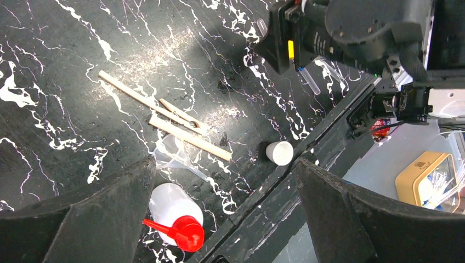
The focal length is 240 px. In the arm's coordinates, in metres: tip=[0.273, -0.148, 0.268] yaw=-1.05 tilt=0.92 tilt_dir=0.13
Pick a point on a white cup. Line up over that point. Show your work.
White cup: at (279, 150)
Where the gripper would land: (155, 138)
Gap right in the picture: about 0.216 m
Gap up in the picture: about -0.027 m
Picture right, in the arm's axes = (cos(yaw), sin(yaw)) = (cos(-1.05), sin(-1.05)) = (0.498, -0.867)
Picture up, in the arm's axes = (-sin(yaw), cos(yaw)) = (0.867, 0.498)
Move = gap right * picture right + gap up * picture up = 0.216 * (0.498, -0.867) + (-0.027) * (0.867, 0.498) = (0.084, -0.201) m
Target = tip + move = (0.273, -0.148) + (0.084, -0.201) = (0.357, -0.349) m
Distance to move = sqrt(0.084^2 + (-0.201)^2) = 0.218 m
Lined up to begin with (within 0.02 m)? 0.218 >= 0.02, so no
